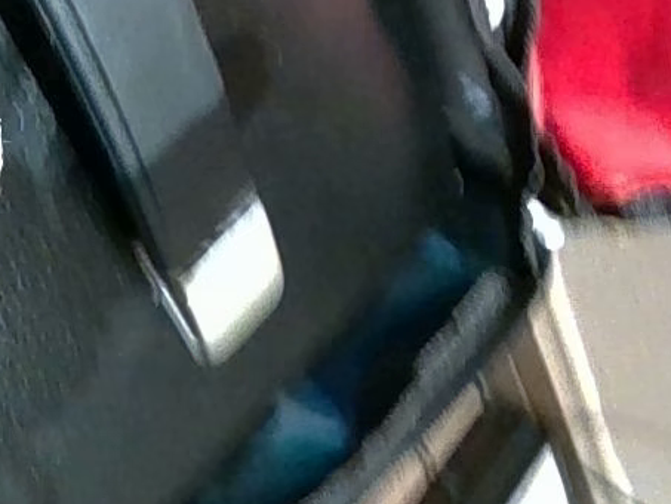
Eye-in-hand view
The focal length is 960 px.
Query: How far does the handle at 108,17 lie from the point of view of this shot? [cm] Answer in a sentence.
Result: From where the picture was taken, the handle at 108,17 is about 17.6 cm away.
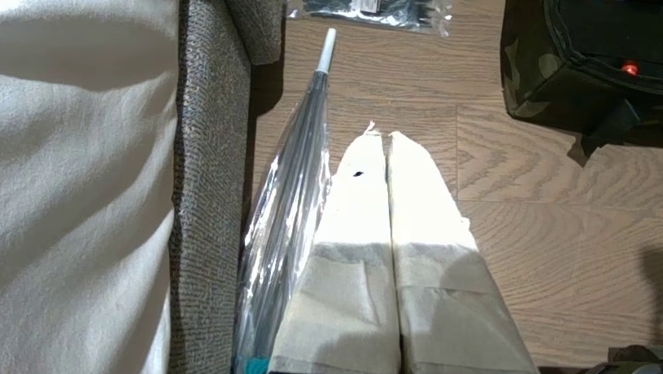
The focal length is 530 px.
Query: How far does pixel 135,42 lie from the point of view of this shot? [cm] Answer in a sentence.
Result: From where the picture was taken, pixel 135,42 is about 28.3 cm away.
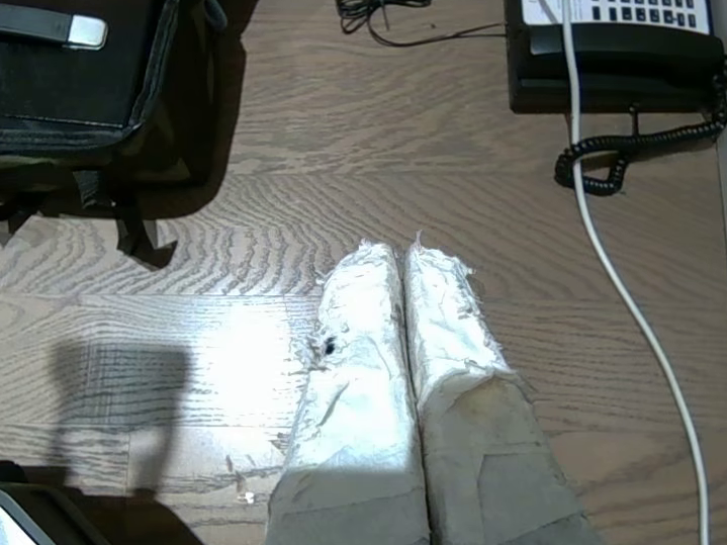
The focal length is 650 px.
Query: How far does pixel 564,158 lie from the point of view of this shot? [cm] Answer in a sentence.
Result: From where the picture was taken, pixel 564,158 is about 69.4 cm away.
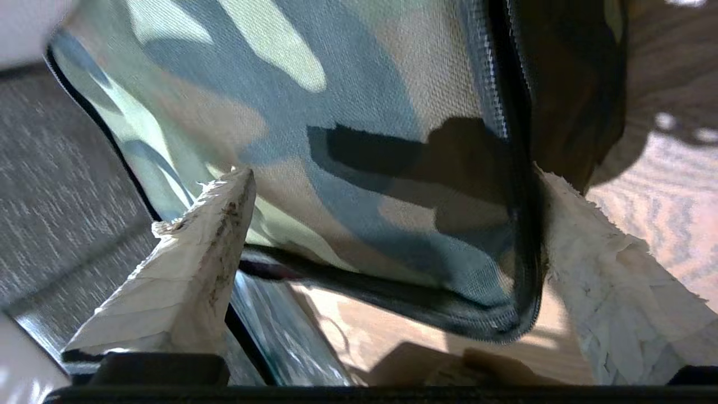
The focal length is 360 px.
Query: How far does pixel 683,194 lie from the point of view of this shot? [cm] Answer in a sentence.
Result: From where the picture was taken, pixel 683,194 is about 23.8 cm away.
